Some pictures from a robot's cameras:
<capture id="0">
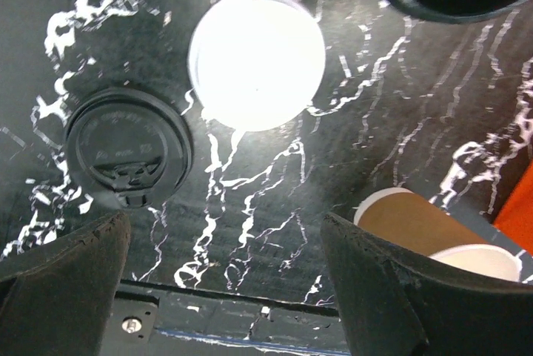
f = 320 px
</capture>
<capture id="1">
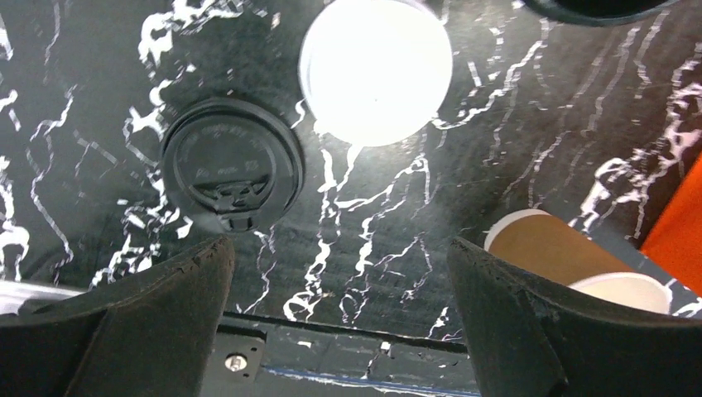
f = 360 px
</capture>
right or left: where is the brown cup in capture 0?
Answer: right
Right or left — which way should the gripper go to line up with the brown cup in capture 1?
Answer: right
